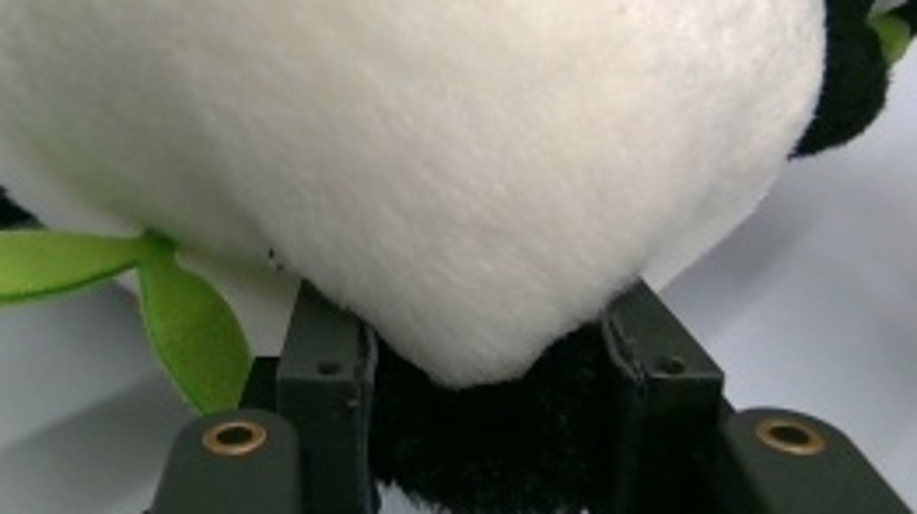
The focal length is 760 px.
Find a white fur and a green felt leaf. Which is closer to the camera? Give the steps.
White fur: pixel (439, 75), depth ≈ 7.6 cm
Green felt leaf: pixel (190, 319), depth ≈ 10.7 cm
Comparison: 7.6 < 10.7
Closer: white fur
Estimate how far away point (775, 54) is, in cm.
9.5
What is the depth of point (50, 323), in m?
0.145
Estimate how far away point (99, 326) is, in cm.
14.9
